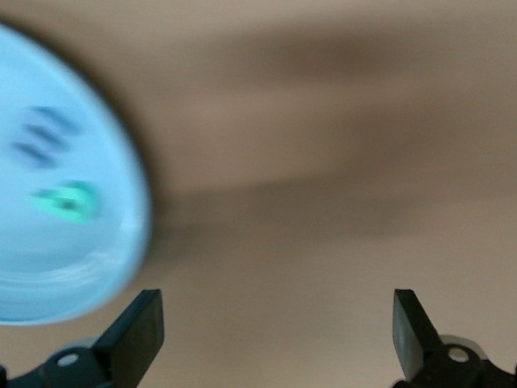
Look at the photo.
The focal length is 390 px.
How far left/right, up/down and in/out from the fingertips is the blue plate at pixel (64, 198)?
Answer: You'd move 13.6 cm to the left, 2.6 cm up and 7.4 cm forward.
